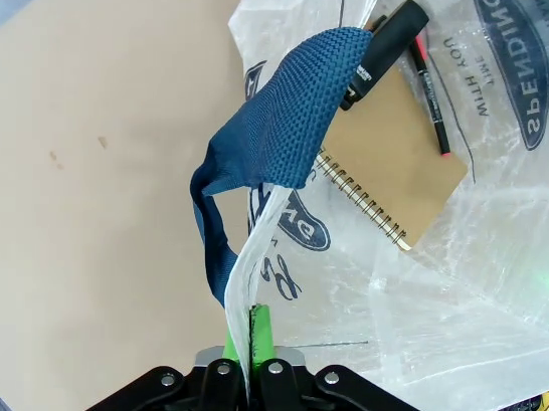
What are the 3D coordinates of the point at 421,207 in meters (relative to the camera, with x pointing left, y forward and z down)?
(-0.120, 0.282, 0.001)

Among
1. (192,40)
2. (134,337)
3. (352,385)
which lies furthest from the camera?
(134,337)

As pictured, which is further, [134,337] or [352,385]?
[134,337]

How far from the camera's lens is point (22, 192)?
0.33 m

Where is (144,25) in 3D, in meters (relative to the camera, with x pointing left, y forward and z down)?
(0.125, 0.310, -0.177)

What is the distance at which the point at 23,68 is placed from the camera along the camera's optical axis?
30.5 cm

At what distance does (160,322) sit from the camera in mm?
365

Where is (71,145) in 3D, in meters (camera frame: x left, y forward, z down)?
(0.204, 0.326, -0.063)

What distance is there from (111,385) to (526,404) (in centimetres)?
85.9

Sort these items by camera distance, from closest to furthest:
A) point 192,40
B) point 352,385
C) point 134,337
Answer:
1. point 352,385
2. point 192,40
3. point 134,337

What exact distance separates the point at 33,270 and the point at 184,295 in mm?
182

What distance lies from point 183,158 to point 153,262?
11.1 cm

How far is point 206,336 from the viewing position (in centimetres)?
37.1

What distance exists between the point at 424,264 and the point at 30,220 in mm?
418

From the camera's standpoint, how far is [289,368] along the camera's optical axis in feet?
0.32

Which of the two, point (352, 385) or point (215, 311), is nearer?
point (352, 385)

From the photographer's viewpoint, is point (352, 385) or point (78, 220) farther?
point (78, 220)

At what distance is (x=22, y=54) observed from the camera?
0.991 feet

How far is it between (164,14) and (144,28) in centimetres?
2.4

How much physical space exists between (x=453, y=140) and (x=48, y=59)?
16.54 inches

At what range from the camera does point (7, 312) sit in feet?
1.15

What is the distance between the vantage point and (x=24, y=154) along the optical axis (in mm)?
322

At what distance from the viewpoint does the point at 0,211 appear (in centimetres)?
33.0
